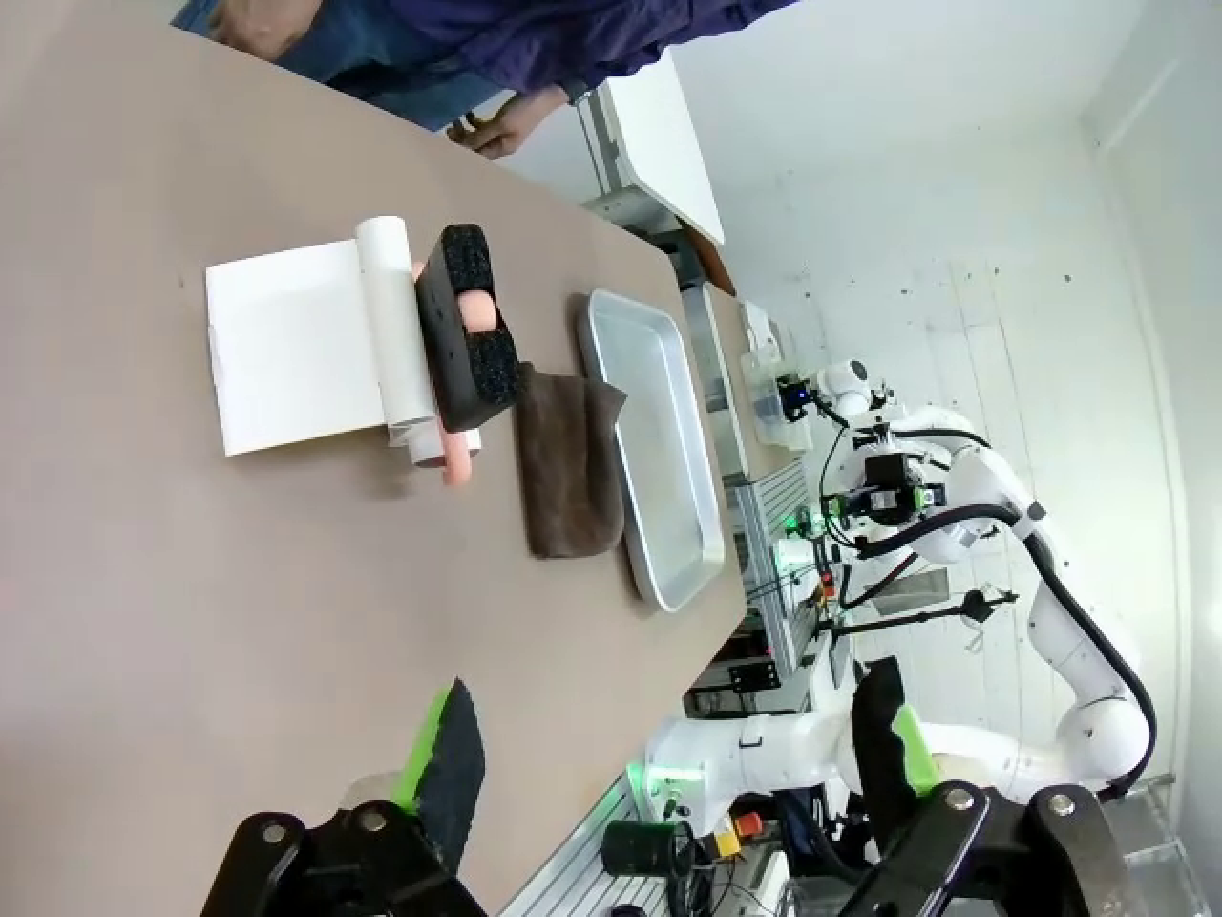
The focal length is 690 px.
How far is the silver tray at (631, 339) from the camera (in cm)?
80.6
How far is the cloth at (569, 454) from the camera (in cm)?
64.0
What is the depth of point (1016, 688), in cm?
309.1
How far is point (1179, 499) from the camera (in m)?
2.639
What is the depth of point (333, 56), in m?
0.493
